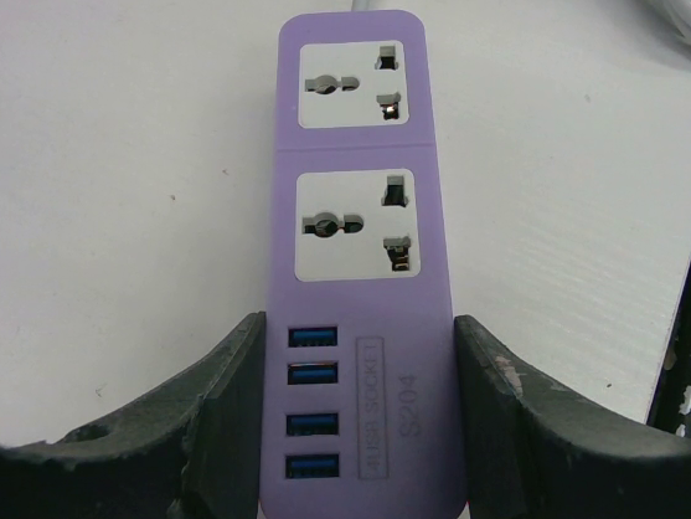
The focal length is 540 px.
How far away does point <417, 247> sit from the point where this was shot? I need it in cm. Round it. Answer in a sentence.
Along the camera's viewing axis, point <417, 247> is 14cm out.

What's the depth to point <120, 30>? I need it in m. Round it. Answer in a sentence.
Relative to the camera, point <120, 30> sits at a depth of 0.24m.

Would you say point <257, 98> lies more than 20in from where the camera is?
No.

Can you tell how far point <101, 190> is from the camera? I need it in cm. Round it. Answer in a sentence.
The camera sees point <101, 190> at a depth of 20cm.

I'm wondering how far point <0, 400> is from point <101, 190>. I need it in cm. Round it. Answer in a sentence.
Taking depth into account, point <101, 190> and point <0, 400> are 8cm apart.

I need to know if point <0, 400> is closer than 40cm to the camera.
Yes.

